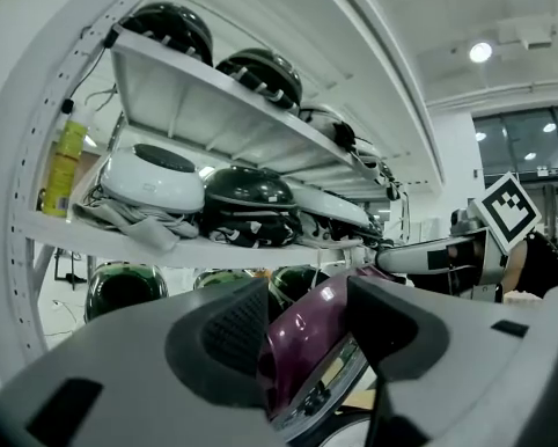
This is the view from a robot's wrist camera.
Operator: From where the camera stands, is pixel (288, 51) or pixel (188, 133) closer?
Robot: pixel (188, 133)
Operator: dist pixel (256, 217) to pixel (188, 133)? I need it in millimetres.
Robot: ~622 millimeters
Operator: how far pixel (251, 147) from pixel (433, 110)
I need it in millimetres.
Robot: ~5509 millimeters
